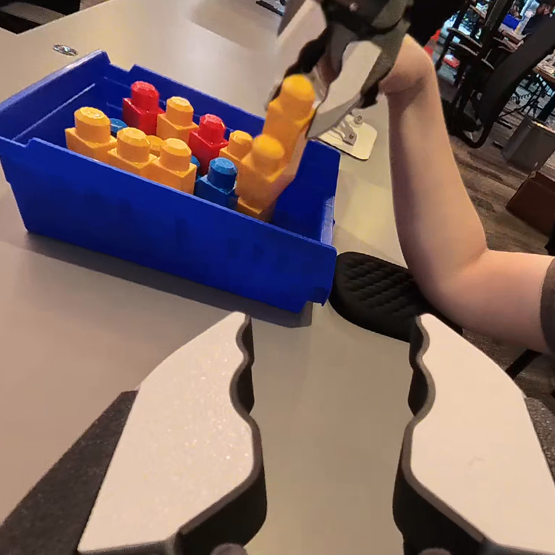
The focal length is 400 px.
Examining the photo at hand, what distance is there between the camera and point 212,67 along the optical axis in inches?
38.36

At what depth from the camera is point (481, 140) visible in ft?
6.91

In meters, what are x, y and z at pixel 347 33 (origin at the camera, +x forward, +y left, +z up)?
(0.381, -0.066, 0.208)

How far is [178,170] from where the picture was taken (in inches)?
16.43

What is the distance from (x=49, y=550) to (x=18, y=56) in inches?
29.63

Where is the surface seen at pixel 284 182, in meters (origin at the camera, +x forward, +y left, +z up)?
(0.392, -0.010, 0.084)

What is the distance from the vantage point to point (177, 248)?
39.6 cm

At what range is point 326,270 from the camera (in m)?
0.38

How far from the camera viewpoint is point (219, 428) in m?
0.08

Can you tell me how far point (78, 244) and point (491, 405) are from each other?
0.41m

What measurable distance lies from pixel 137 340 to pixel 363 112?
0.99 meters

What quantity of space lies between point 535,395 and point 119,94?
1.76 m

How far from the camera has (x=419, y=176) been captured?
453 millimetres

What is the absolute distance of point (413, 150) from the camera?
45.3cm

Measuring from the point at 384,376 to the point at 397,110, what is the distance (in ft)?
0.97

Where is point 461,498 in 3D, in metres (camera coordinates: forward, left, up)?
(0.059, -0.032, -0.038)

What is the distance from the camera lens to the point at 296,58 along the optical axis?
1.186 feet
